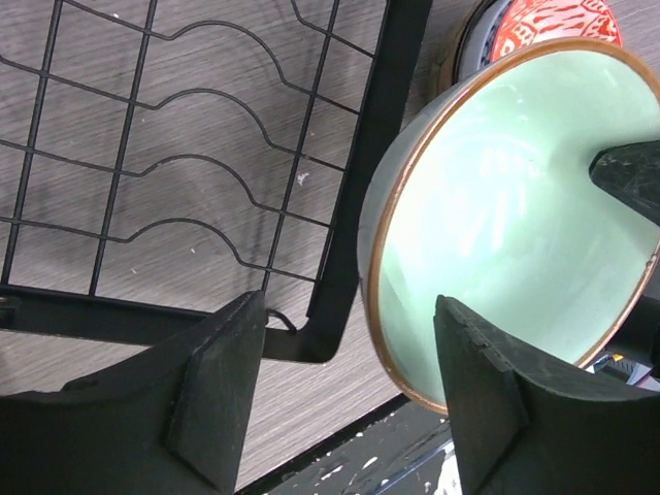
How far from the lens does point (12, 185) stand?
0.765ft

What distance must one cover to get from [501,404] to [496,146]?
94mm

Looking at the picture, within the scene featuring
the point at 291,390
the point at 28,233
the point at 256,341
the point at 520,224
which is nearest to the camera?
the point at 256,341

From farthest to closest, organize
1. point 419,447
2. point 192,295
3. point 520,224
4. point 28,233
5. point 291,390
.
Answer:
point 419,447 → point 291,390 → point 192,295 → point 28,233 → point 520,224

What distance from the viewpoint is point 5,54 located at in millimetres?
223

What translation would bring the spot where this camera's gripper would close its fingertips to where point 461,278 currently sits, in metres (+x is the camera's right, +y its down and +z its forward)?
(0.043, -0.007, 0.011)

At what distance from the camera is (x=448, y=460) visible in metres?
0.39

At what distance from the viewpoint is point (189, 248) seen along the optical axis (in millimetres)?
269

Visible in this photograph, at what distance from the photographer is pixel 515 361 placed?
0.09 meters

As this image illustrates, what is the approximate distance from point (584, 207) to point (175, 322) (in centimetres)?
19.3

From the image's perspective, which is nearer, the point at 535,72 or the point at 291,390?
the point at 535,72

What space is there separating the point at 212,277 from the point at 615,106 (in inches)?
8.90

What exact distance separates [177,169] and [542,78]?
19.3cm

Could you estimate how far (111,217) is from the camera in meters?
0.25

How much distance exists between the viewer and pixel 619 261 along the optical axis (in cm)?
15.9

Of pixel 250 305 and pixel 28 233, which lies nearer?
pixel 250 305

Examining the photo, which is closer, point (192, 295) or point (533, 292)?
point (533, 292)

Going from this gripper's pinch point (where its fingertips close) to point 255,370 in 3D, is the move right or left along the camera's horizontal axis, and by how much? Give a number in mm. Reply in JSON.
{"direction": "left", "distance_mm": 29}

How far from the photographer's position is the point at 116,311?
0.720 feet

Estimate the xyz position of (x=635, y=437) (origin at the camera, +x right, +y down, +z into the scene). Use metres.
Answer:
(0.033, 0.021, 0.046)

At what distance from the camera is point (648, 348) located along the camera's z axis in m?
0.37

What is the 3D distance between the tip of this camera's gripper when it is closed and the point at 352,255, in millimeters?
108

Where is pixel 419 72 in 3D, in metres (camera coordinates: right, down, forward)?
(0.062, -0.122, 0.306)

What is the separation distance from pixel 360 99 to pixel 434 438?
0.28 m

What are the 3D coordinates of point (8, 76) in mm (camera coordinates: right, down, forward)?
(-157, -83, 225)

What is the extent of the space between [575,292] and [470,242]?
4.6cm

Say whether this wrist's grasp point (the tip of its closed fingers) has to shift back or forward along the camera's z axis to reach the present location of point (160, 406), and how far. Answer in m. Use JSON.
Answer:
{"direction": "back", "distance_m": 0.075}
